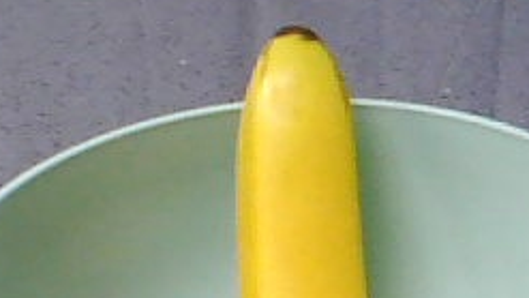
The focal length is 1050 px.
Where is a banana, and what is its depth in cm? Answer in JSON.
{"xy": [303, 275], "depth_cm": 31.4}
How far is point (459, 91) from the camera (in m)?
0.606
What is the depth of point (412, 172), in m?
0.363
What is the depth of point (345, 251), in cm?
32.1
